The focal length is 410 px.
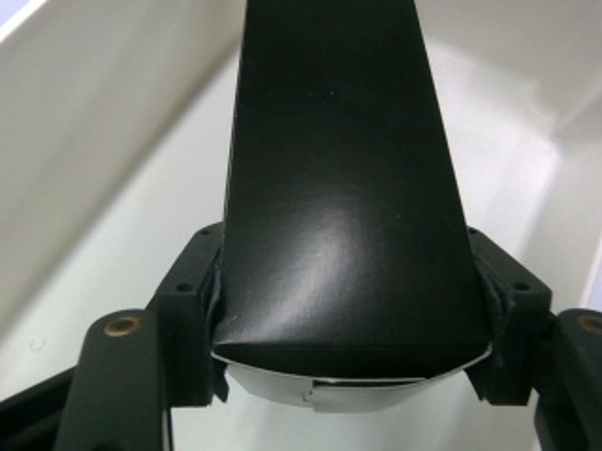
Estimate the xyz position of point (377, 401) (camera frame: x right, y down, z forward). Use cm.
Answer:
(1.7, 3.9, 9.1)

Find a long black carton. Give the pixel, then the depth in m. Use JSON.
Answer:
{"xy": [345, 179], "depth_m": 0.092}

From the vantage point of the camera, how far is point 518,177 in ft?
0.643

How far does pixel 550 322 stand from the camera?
71 mm

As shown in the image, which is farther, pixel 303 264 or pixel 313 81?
pixel 313 81

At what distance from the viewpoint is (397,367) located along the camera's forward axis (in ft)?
0.248

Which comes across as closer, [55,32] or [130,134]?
[55,32]

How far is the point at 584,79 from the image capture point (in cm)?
18.2

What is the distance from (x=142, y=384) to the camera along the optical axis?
0.181ft

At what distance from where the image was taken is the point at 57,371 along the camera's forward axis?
166mm

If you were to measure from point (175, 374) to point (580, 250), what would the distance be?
0.162m

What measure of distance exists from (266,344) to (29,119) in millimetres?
128

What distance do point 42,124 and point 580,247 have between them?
213mm

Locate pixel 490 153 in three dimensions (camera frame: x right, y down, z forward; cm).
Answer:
(9.3, -3.6, 20.1)

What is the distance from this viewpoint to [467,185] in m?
0.195

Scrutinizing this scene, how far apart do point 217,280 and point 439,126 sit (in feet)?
0.212

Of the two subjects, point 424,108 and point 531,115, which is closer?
point 424,108

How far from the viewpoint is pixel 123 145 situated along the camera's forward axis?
0.189 meters
